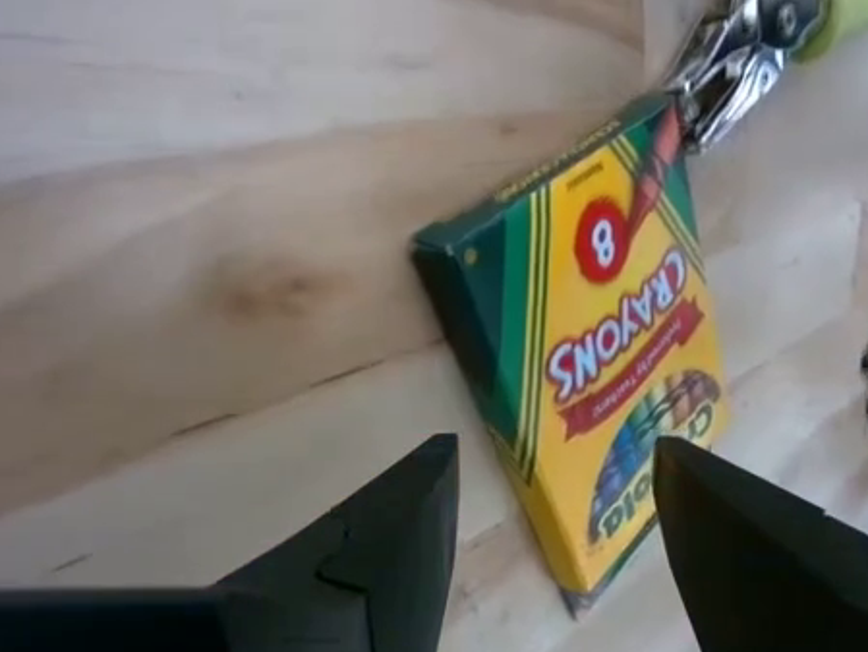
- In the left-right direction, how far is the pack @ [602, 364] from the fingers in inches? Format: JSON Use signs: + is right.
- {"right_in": 0.5}
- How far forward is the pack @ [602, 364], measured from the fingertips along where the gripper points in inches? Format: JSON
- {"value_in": 1.2}
